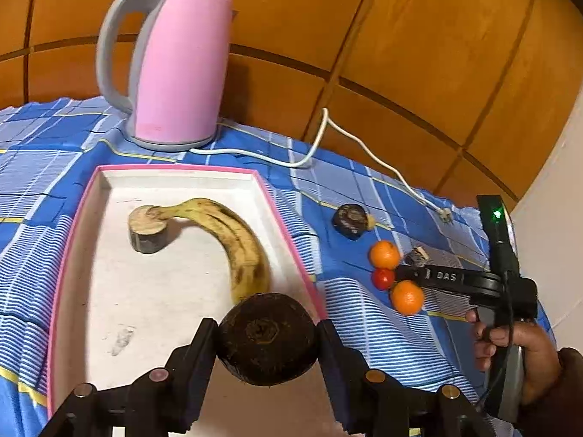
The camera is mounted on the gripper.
Hey, which is nearer the camera, the banana seen at 250,269 or the dark round fruit seen at 266,342? Use a full sentence.
Answer:
Looking at the banana seen at 250,269 and the dark round fruit seen at 266,342, the camera sits closer to the dark round fruit.
Determine the physical width of the dark round fruit seen at 266,342. Use a full sentence.
Answer:
The real-world width of the dark round fruit seen at 266,342 is close to 4.1cm.
Estimate how far from the lens the pink kettle seen at 178,65 is. Use a full sentence.
Answer:
The pink kettle seen at 178,65 sits 24.6cm from the camera.
